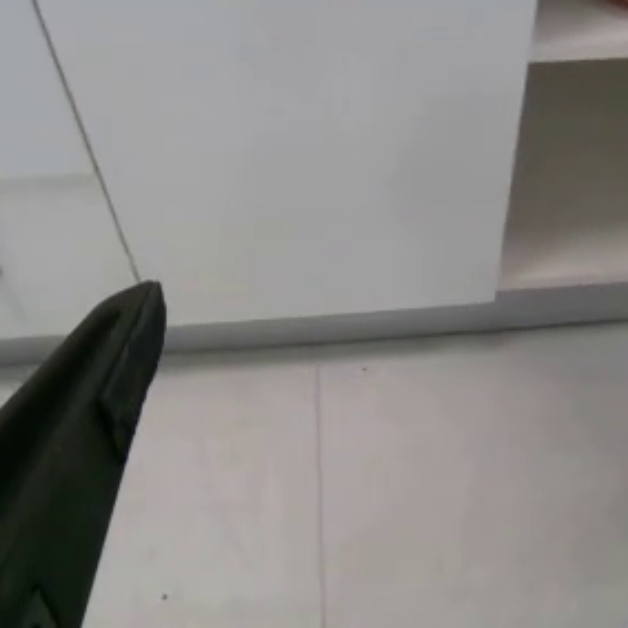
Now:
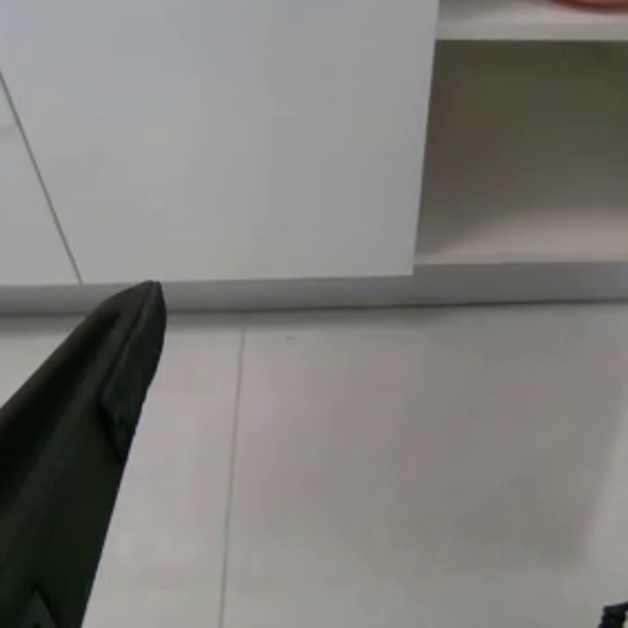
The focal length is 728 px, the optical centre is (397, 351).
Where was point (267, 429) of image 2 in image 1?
[352, 468]
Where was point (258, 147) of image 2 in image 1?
[340, 182]
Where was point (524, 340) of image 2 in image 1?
[607, 361]
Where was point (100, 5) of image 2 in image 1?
[184, 49]
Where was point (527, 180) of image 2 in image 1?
[601, 195]
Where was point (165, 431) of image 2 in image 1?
[248, 474]
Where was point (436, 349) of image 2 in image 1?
[517, 375]
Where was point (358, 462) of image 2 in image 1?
[449, 499]
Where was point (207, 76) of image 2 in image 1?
[291, 114]
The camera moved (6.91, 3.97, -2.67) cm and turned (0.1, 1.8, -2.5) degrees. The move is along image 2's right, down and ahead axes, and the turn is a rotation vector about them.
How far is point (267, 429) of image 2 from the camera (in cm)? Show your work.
Same point in image 1: (352, 468)
Lens distortion: small
Without the rotation = (352, 468) rotated by (-0.1, -1.8, 2.5) degrees = (324, 467)
Shift in x = 324 − 267 = 57 px
Pixels from centre = 324 − 397 = -73 px
Depth = (focal length × move right − pixels from centre × move ahead) / shift = (728 × 6.91 − (-73) × (-2.67)) / 57 = (5030.48 − 194.91) / 57 = 4835.57 / 57 = 84.8 cm
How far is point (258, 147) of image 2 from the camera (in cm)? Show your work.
Same point in image 1: (340, 182)
Lens distortion: small
Without the rotation = (340, 182) rotated by (-0.1, -1.8, 2.5) degrees = (324, 180)
Shift in x = 324 − 258 = 66 px
Pixels from centre = 324 − 397 = -73 px
Depth = (focal length × move right − pixels from centre × move ahead) / shift = (728 × 6.91 − (-73) × (-2.67)) / 66 = (5030.48 − 194.91) / 66 = 4835.57 / 66 = 73.3 cm
